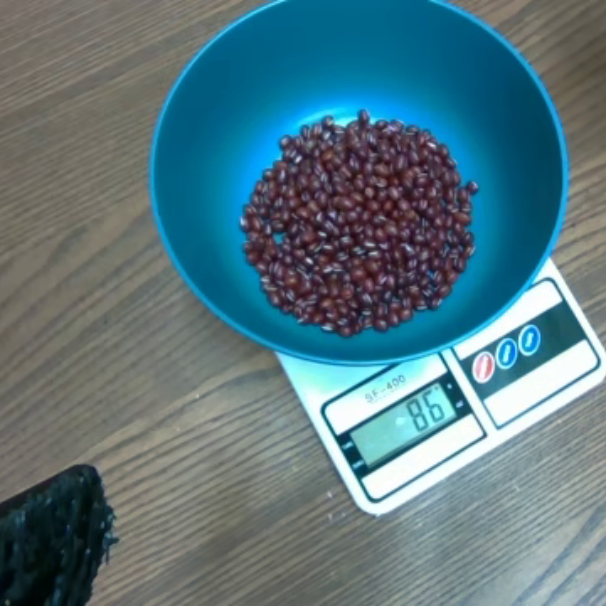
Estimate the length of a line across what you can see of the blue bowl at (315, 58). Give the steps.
Actual span: about 16.7 cm
Edge pixels: (150, 182), (566, 182)
Span in pixels = 566 - 150 = 416 px
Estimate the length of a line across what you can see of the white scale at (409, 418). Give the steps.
Actual span: about 15.2 cm
Edge pixels: (322, 438), (577, 306)
Span in pixels = sqrt((577 - 322)^2 + (438 - 306)^2) = 287 px
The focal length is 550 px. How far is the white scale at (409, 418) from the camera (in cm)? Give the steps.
Distance from the camera = focal length * actual span / span in pixels = 550 * 15.2 / 287 = 29.1 cm
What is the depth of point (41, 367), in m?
0.30
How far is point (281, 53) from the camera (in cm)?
25.8
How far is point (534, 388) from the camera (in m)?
0.28
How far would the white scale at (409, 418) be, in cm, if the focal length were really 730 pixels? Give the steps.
Distance from the camera = focal length * actual span / span in pixels = 730 * 15.2 / 287 = 38.7 cm
